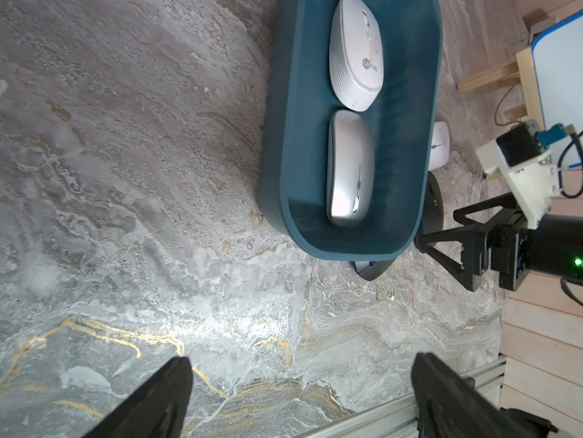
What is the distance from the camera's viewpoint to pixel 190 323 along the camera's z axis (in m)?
0.19

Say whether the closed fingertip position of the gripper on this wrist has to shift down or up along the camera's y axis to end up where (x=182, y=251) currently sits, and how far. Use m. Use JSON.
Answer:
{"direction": "up", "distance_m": 0.029}

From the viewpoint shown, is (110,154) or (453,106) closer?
(110,154)

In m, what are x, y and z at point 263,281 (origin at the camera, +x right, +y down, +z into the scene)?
(-0.025, 0.053, 0.224)

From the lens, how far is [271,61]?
198mm

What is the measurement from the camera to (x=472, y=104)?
40.4 centimetres

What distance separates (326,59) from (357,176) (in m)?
0.11

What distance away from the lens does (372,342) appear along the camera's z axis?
0.31 metres

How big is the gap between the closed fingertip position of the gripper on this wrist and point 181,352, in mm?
140

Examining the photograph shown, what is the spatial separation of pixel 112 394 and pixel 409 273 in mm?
342

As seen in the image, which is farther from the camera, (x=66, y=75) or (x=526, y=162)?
(x=526, y=162)

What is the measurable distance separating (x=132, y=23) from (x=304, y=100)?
0.13 m

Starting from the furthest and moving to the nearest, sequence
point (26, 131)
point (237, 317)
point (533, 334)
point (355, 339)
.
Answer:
point (533, 334)
point (355, 339)
point (237, 317)
point (26, 131)

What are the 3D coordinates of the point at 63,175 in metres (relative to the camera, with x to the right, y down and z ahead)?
(-0.135, -0.024, 0.152)

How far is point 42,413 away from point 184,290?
10.0 centimetres

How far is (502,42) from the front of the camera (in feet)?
1.47

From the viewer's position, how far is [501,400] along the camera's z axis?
1.975 feet

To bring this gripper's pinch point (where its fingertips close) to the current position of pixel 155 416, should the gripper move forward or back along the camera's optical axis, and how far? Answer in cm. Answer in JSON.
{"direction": "back", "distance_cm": 2.3}

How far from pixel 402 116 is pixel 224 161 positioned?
0.597 ft

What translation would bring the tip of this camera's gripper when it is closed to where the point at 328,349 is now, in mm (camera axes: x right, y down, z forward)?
(38, 86, 178)

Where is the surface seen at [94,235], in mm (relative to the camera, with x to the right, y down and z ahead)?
(-124, 10, 161)

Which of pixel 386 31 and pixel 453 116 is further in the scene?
pixel 453 116

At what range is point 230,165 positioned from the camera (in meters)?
0.20

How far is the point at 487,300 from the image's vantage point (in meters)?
0.51

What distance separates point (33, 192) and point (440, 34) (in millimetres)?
320

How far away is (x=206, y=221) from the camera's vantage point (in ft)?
0.64

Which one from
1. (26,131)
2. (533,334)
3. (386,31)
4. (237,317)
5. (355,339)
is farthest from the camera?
(533,334)
